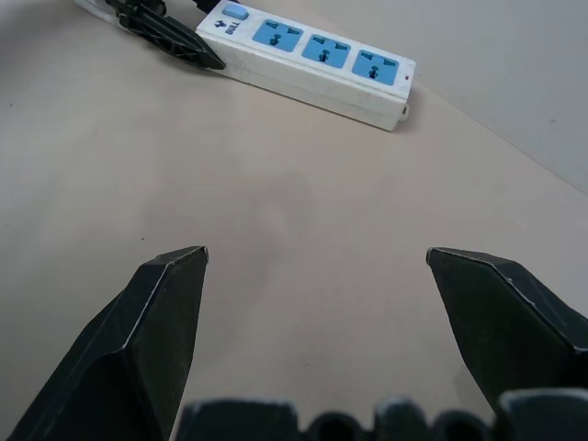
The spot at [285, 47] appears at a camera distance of 30.2 cm.
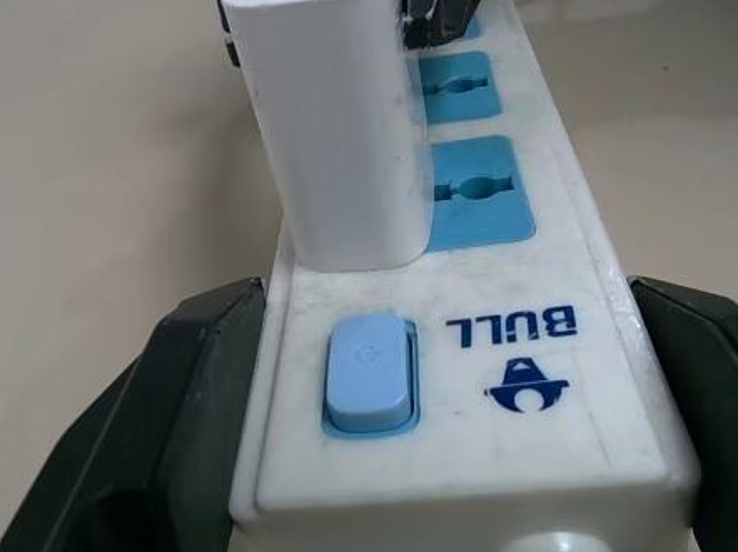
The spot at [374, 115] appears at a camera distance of 8.9 cm.
